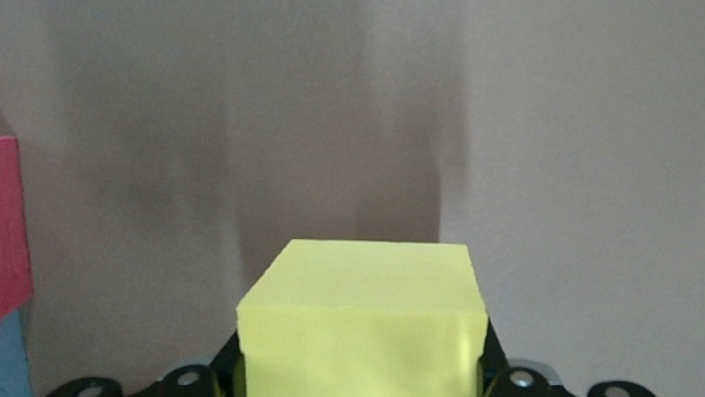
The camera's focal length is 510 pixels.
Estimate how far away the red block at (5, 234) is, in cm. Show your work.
Actual size ≈ 6.2 cm
Edges: (5, 137), (5, 315)
Size in the image = 315 - 137 = 178 px
Distance = focal length * actual size / size in the image = 510 * 6.2 / 178 = 17.8 cm
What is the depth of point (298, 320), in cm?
12.1
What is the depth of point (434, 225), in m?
0.202
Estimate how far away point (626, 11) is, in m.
0.197
